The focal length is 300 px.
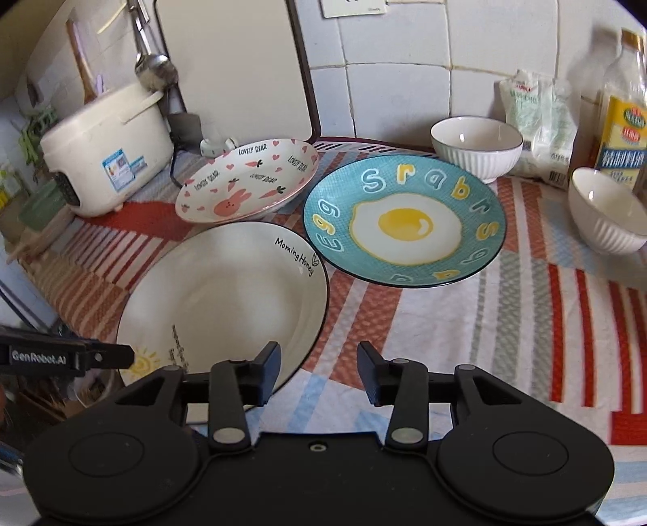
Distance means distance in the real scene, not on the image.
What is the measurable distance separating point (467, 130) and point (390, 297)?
26.8cm

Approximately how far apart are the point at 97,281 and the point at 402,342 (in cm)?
40.6

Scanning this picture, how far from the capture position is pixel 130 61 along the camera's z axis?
0.434 m

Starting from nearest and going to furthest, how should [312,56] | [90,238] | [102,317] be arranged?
[102,317] → [312,56] → [90,238]

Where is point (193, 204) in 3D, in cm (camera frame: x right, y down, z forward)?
(-16.9, -10.8, 38.3)

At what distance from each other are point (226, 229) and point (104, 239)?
30.1 cm

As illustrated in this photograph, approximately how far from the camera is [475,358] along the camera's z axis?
19.8cm

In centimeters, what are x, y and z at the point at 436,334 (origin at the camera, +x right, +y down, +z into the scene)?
(9.2, 4.0, 21.8)

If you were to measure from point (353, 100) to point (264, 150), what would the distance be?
0.519ft

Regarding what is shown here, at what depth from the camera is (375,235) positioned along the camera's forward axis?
286mm

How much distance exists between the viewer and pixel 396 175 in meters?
0.333

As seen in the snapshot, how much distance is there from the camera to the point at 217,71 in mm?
394

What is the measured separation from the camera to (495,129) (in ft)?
1.013

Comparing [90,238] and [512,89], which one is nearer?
[512,89]

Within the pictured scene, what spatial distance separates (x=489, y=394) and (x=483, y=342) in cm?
15.0

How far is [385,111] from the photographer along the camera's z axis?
0.394m

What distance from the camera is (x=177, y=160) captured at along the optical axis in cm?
54.4

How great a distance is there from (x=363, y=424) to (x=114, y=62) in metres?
0.845

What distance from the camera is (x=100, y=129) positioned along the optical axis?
364 mm

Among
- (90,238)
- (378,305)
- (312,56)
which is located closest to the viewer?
(378,305)

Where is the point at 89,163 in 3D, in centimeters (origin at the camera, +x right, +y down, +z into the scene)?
(-38.6, -20.4, 37.7)

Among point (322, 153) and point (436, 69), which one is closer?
point (436, 69)
